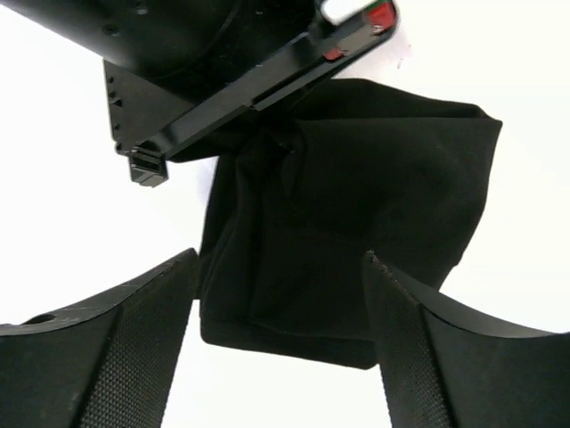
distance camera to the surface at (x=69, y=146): 0.216 meters.
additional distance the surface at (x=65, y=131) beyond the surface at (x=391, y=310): 0.108 meters.
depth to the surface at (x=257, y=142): 0.192 meters.
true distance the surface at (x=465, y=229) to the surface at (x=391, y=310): 0.141 meters.
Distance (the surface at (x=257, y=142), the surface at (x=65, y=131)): 0.123 meters.
